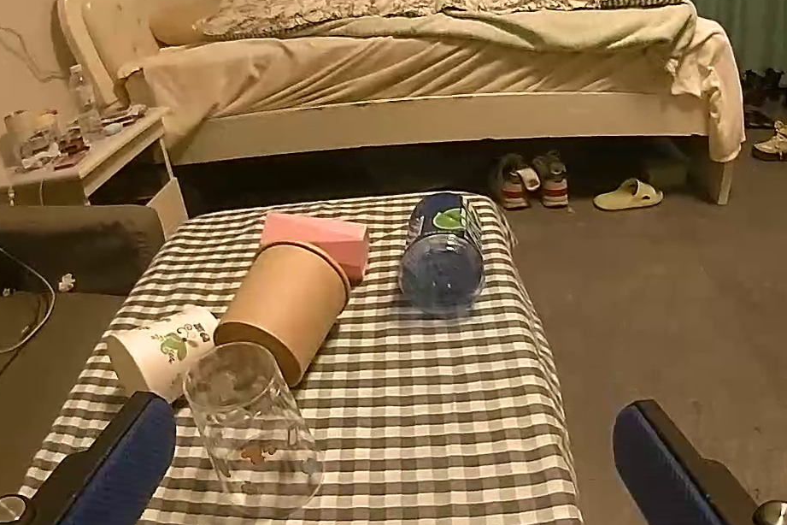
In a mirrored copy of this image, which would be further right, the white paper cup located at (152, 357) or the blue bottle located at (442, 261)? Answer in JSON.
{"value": "the white paper cup"}
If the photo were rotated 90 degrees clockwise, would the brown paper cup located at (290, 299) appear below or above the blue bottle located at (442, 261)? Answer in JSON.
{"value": "above"}
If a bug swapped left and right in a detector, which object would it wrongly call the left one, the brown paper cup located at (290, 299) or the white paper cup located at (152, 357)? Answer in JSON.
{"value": "the brown paper cup"}
